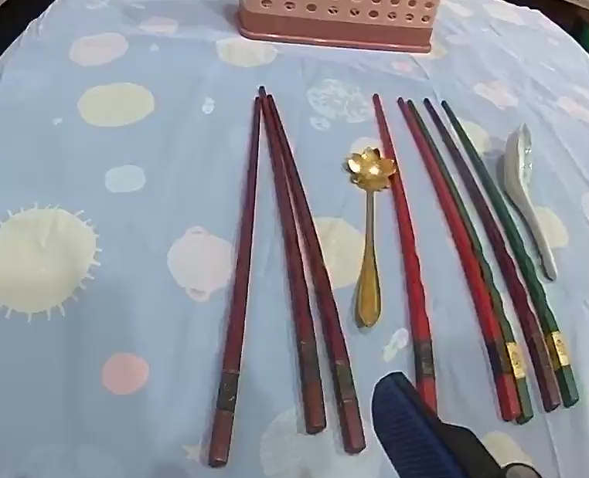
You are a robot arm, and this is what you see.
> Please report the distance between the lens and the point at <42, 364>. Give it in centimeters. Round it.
About 18 cm
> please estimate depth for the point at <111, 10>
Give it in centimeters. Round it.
About 40 cm
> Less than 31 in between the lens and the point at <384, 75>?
Yes
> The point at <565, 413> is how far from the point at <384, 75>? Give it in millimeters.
About 281 mm
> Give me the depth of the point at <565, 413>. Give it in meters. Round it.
About 0.20 m
